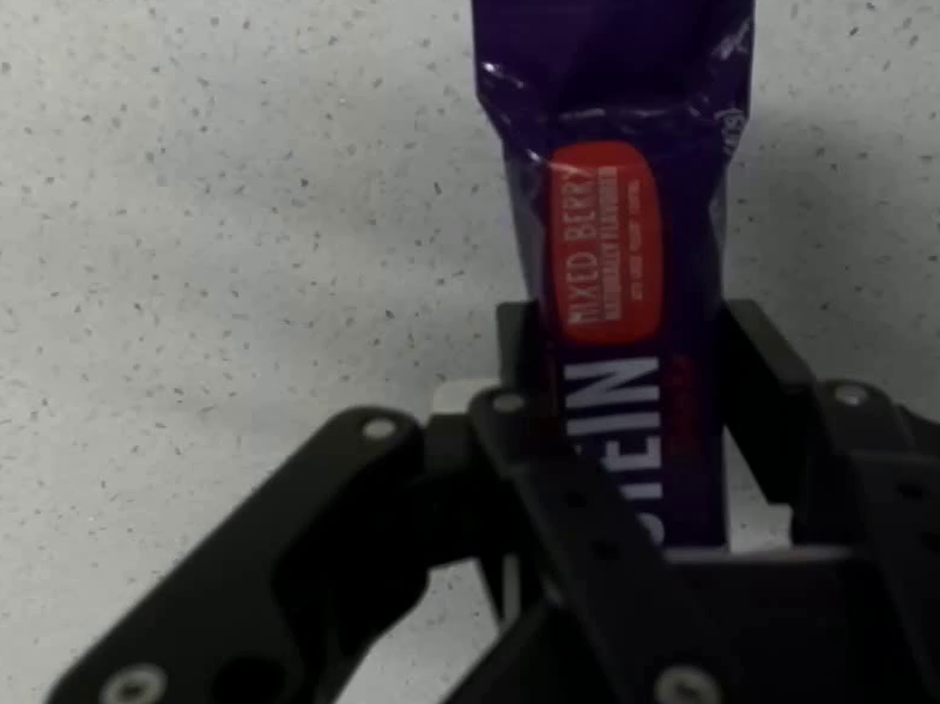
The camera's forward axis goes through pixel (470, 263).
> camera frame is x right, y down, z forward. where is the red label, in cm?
[2.2, -1.1, 14.7]
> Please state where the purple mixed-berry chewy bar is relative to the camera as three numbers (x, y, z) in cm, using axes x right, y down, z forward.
[2.3, -3.5, 14.3]
